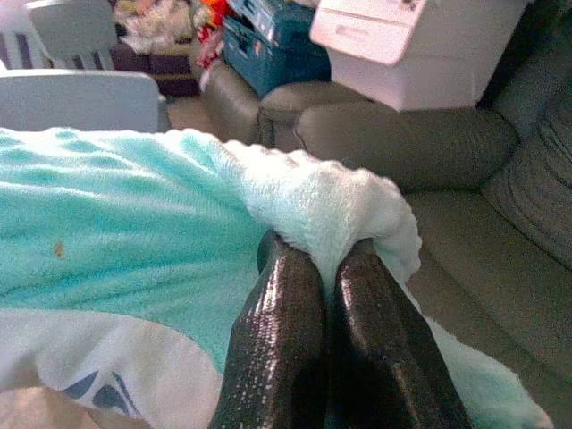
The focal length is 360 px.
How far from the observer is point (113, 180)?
11.7 cm

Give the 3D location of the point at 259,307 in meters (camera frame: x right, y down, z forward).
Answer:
(-0.004, 0.017, 0.064)

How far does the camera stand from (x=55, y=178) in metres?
0.118

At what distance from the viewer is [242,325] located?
63mm

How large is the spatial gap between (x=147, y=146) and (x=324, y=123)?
77.6 centimetres

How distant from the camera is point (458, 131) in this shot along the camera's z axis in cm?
94.3

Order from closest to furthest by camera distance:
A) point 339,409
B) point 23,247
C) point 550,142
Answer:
point 339,409
point 23,247
point 550,142

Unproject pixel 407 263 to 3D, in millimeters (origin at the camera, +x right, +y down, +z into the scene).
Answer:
(40, 16, 114)

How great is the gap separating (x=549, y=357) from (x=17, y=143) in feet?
2.511

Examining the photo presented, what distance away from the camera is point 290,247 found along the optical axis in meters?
0.077

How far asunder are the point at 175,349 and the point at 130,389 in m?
0.014

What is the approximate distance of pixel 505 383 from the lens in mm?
82

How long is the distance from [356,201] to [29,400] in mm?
1142

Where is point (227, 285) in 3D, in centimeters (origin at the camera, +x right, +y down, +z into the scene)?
(-1.6, 2.2, 10.6)

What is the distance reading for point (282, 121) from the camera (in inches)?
40.25

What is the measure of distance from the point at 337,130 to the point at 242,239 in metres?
0.783

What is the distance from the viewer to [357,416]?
0.063 m

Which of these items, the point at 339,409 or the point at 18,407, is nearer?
the point at 339,409

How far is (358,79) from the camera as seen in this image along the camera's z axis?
1.016 meters

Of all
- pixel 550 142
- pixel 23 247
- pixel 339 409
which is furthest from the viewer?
pixel 550 142

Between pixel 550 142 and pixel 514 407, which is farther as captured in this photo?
pixel 550 142

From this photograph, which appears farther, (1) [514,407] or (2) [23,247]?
(2) [23,247]

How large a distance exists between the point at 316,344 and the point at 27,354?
0.083 meters
